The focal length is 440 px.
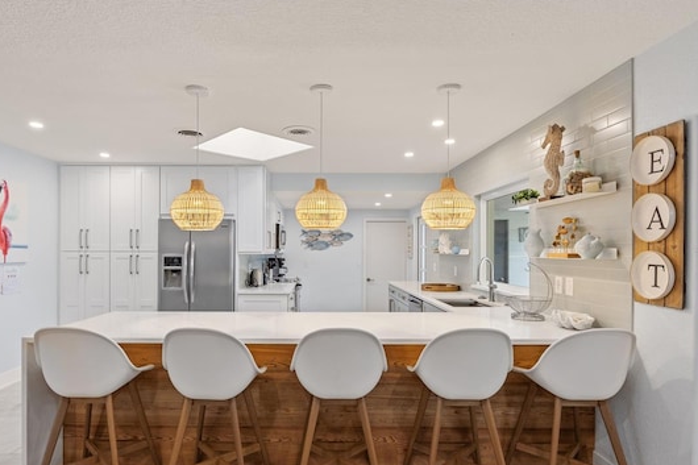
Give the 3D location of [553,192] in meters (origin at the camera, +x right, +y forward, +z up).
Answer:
(1.32, 2.97, 0.25)

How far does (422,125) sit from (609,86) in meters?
1.31

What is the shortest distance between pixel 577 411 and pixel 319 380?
1574 millimetres

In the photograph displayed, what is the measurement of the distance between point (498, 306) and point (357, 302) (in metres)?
4.13

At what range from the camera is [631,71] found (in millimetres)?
2461

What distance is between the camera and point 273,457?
249 cm

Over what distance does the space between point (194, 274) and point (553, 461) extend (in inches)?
152

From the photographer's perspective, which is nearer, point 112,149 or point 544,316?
point 544,316

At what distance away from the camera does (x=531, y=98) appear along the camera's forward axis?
300 centimetres

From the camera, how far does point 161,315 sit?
9.75 ft

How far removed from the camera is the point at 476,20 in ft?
6.54

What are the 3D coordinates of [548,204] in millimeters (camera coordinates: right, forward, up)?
(1280, 2957, 174)

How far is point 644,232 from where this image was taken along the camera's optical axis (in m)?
2.27

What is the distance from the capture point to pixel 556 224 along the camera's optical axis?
3158 millimetres

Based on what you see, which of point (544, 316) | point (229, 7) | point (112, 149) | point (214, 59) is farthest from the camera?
point (112, 149)

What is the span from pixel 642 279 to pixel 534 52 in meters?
1.25

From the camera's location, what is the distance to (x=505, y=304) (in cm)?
395

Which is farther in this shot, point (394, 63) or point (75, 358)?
point (394, 63)

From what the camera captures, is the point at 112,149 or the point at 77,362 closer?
the point at 77,362

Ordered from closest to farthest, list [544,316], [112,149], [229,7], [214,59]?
[229,7]
[214,59]
[544,316]
[112,149]

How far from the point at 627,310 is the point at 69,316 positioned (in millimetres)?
5262

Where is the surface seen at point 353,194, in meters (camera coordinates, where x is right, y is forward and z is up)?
(0.05, 5.99, 0.51)

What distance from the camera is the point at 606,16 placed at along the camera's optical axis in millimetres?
1991
